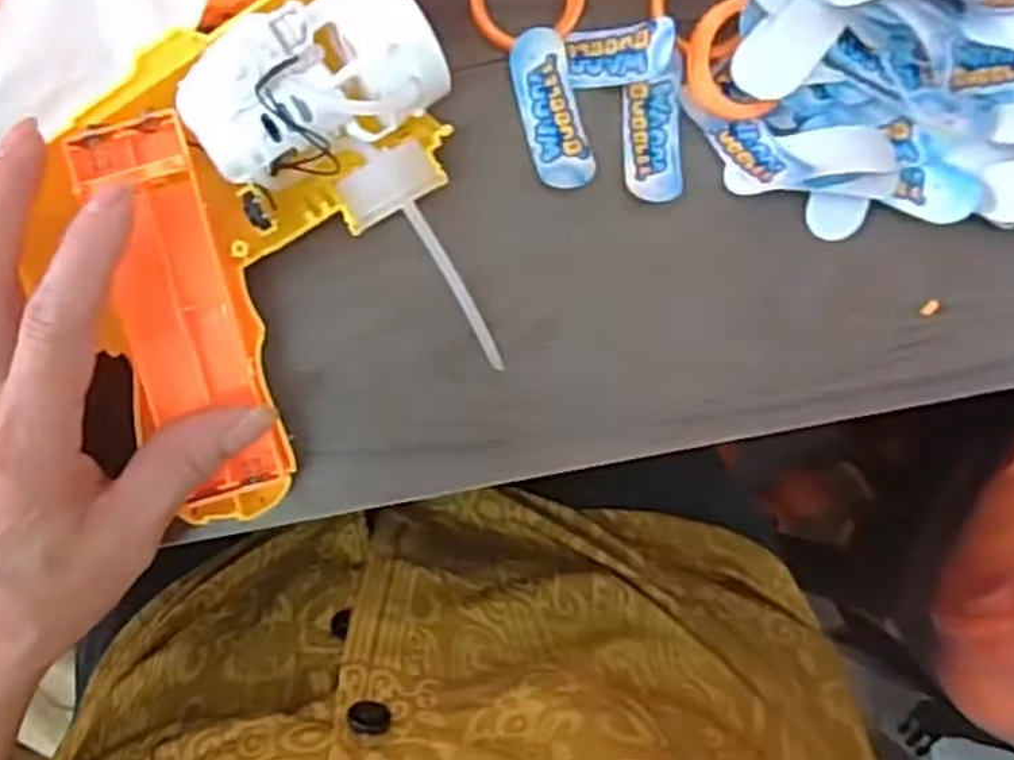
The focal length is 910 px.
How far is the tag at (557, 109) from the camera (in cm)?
28.2
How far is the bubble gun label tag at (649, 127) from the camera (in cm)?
28.1
